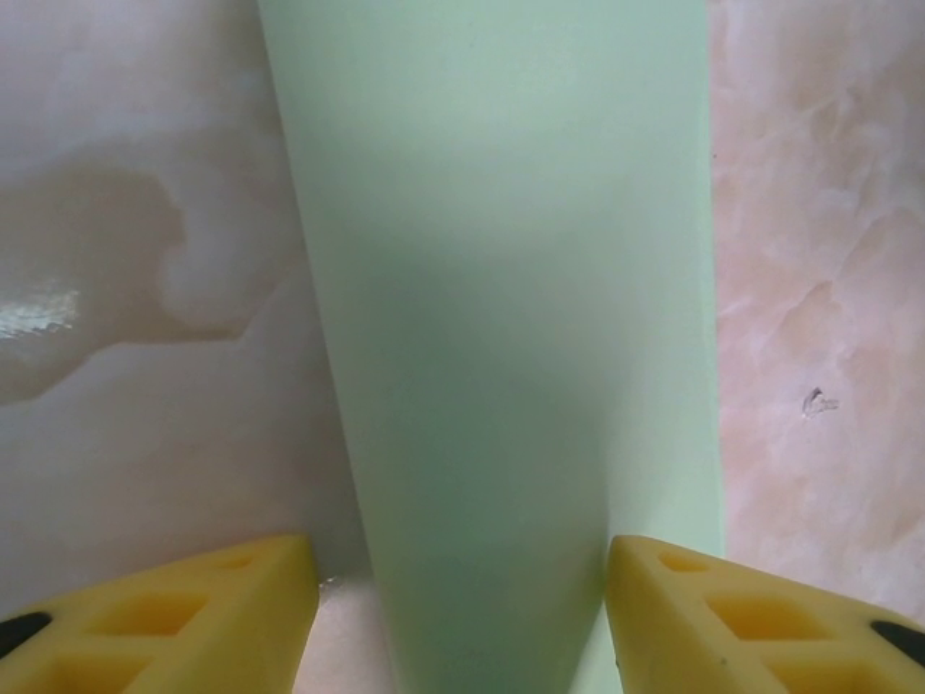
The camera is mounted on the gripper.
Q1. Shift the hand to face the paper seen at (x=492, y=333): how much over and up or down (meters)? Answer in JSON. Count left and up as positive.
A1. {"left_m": -0.005, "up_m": 0.036}

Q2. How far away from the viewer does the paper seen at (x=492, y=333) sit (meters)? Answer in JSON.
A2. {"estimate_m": 0.089}

